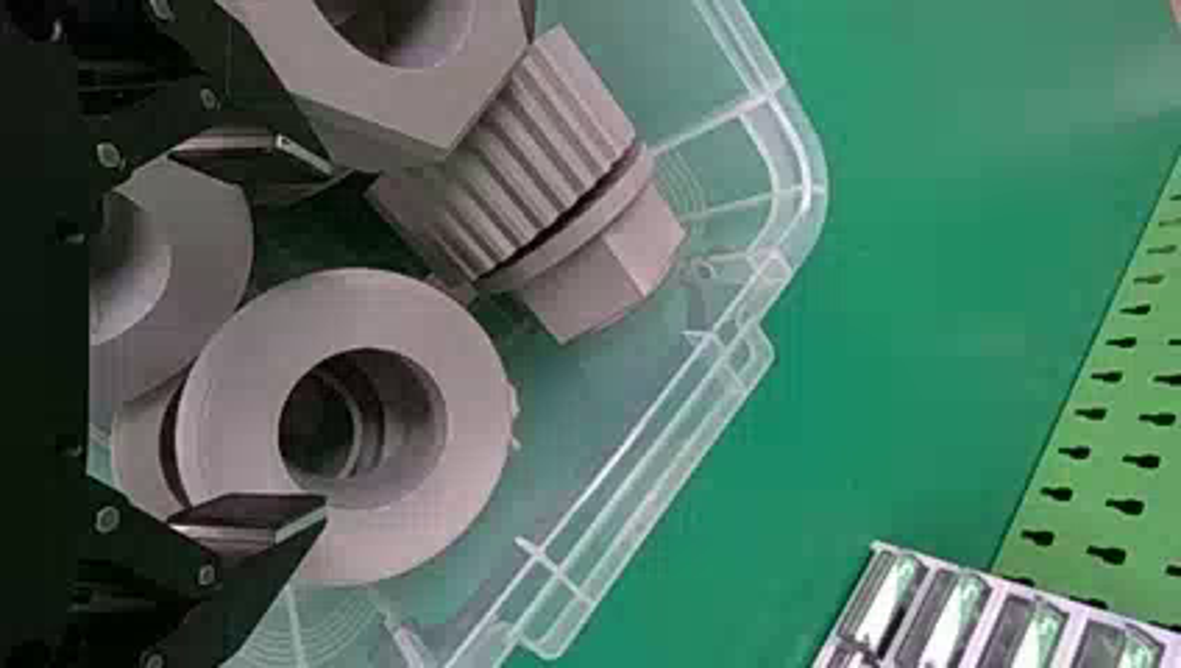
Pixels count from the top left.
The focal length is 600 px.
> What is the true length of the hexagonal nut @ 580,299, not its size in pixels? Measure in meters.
0.073 m.
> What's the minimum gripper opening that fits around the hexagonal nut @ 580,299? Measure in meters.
0.034 m.
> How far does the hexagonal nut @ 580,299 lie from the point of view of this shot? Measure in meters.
0.251 m.
